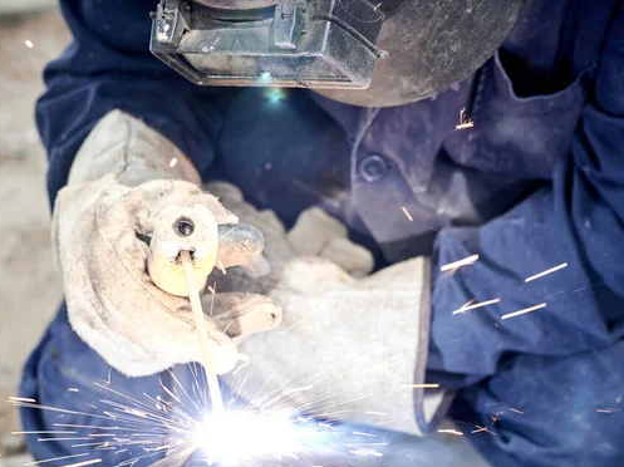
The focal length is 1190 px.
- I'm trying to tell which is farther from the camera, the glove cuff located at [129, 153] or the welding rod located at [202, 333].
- The glove cuff is further away.
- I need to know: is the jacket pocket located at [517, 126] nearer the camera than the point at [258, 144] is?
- yep
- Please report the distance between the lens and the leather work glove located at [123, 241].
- Depth: 94.4 centimeters.
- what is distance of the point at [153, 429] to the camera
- It's roughly 107.7 centimeters from the lens.
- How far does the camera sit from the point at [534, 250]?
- About 99.7 centimeters.
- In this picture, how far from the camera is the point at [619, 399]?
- Looks like 98.8 centimeters.
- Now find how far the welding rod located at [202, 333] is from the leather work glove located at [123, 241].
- They're about 12.8 centimeters apart.
